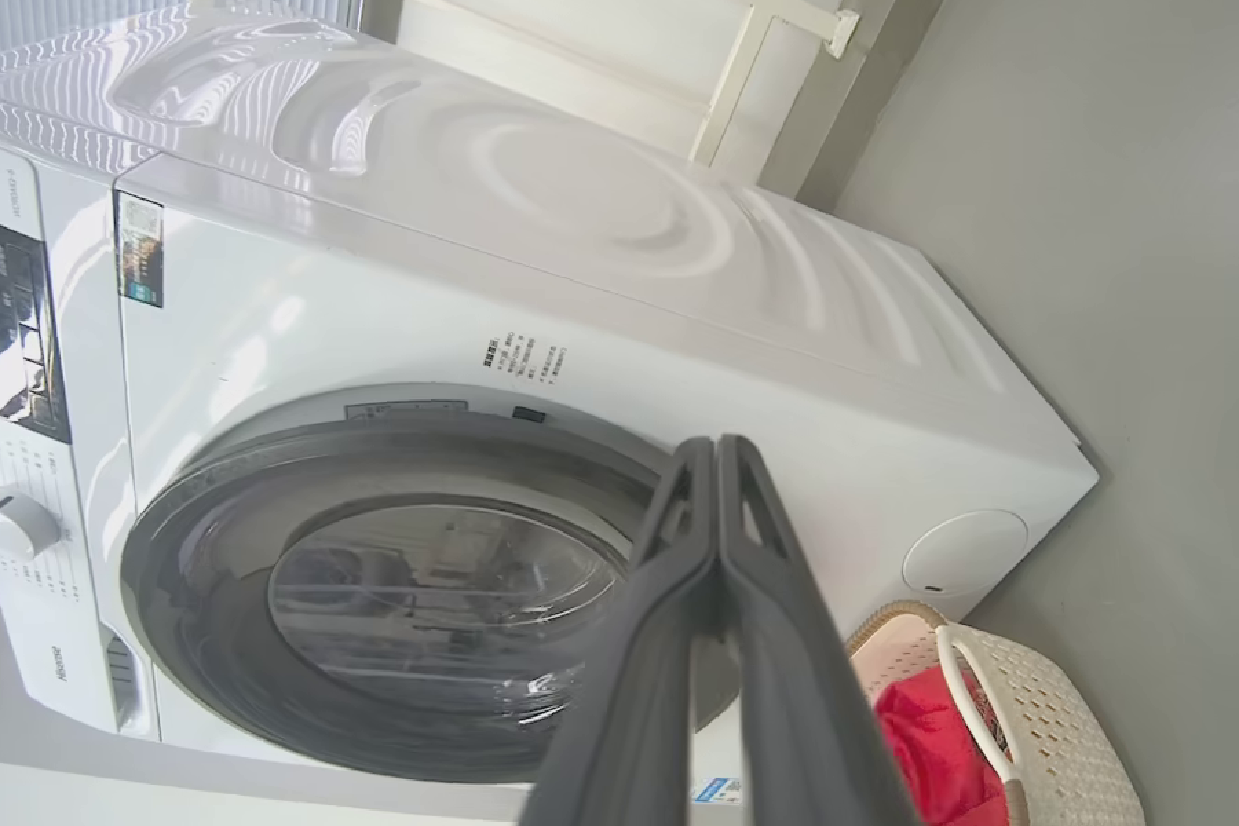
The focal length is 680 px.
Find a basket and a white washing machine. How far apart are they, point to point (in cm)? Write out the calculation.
Basket: at (1071, 793), depth ≈ 42.7 cm
White washing machine: at (348, 315), depth ≈ 40.6 cm
Offset across the image ≈ 54.4 cm
Depth offset = 42.7 - 40.6 = 2.1 cm
Distance = √(offset across the image² + depth offset²) = √(54.4² + 2.1²) = 54.4 cm
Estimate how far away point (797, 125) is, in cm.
135.4
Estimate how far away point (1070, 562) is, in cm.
59.4
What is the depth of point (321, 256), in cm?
39.0
